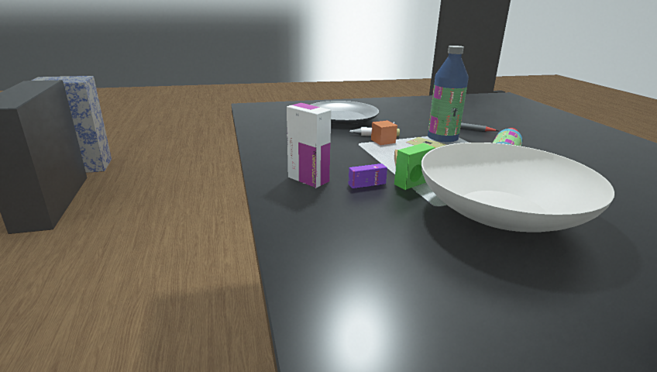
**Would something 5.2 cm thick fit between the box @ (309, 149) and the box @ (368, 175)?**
no

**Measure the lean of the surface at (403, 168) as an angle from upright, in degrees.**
0

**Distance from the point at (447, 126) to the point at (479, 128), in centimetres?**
13.5

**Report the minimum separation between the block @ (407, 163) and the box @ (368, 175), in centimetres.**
1.4

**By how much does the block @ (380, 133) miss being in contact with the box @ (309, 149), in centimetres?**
21.5

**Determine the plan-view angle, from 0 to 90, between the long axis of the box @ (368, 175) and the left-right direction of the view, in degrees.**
20

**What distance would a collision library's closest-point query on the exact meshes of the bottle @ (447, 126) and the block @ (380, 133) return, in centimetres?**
8.9

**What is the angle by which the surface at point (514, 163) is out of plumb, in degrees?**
43

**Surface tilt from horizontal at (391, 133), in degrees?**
90

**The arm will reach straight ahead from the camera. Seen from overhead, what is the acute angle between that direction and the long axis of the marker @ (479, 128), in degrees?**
66

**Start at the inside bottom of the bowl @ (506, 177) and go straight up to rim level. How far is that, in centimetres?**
6.1

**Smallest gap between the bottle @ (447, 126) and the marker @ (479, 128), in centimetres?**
5.2

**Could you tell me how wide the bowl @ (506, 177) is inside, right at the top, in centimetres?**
25.0

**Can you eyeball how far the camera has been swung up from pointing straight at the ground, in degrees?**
65

